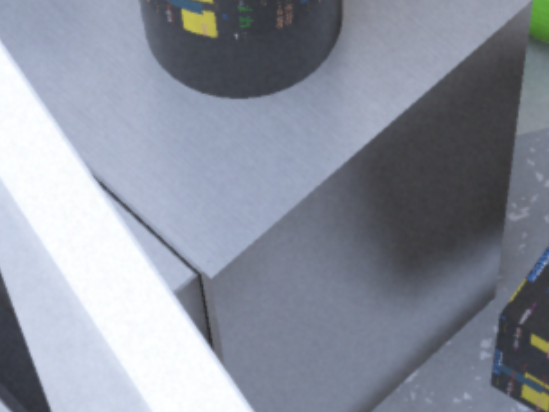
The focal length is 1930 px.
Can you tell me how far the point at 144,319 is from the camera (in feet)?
1.070

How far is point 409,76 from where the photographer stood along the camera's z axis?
0.716 metres

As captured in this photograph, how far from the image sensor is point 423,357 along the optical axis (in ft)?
3.039

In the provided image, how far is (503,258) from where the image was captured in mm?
959
